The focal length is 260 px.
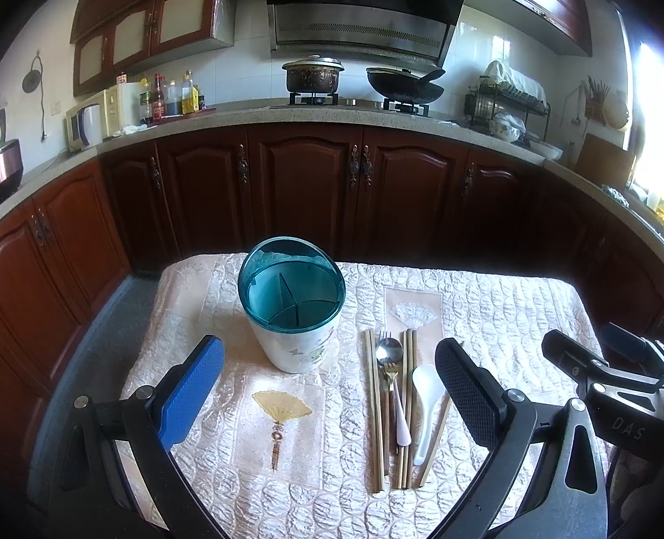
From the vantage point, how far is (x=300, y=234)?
40.54 inches

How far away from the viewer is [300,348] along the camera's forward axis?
0.275 m

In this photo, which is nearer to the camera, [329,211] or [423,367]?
[423,367]

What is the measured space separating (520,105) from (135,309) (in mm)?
2308

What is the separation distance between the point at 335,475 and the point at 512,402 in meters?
0.245

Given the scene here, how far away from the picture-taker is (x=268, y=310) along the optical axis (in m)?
0.316

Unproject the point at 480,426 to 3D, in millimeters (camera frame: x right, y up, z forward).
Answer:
(52, -55, 67)

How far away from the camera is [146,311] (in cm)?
102.2

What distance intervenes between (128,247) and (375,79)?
1432 mm

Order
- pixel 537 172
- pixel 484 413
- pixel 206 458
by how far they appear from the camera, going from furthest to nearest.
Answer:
1. pixel 537 172
2. pixel 206 458
3. pixel 484 413

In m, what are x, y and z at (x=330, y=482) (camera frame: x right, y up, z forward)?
(-0.001, -0.230, 0.210)

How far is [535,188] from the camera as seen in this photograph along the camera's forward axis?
0.837 metres

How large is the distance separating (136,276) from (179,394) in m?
1.525

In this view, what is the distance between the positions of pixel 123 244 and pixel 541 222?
202.0cm

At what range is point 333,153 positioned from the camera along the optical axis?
828 millimetres

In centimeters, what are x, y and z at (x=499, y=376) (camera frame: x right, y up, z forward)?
(26.0, -16.5, 31.6)

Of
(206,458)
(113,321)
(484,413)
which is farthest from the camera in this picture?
(113,321)

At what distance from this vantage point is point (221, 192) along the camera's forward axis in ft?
2.986

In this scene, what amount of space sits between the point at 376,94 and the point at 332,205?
2.447ft

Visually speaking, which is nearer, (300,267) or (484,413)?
(484,413)

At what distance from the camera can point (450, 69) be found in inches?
38.54

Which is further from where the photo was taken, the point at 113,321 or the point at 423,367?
the point at 113,321

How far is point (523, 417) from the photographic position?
54 mm
